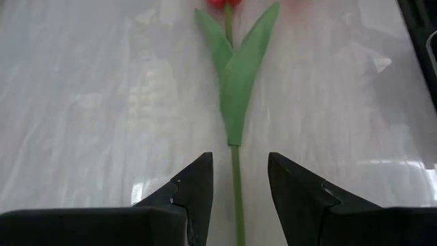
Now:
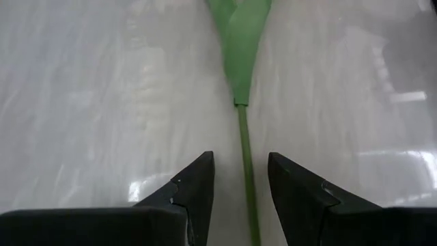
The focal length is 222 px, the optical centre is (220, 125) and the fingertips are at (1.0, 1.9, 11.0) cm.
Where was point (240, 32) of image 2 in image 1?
[233, 79]
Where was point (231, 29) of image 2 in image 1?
[228, 73]
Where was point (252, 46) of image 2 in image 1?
[246, 89]
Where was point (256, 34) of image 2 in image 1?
[250, 79]
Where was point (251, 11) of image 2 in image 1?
[247, 58]
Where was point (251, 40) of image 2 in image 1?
[245, 85]
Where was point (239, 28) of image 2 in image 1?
[235, 74]
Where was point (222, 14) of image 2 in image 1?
[219, 56]
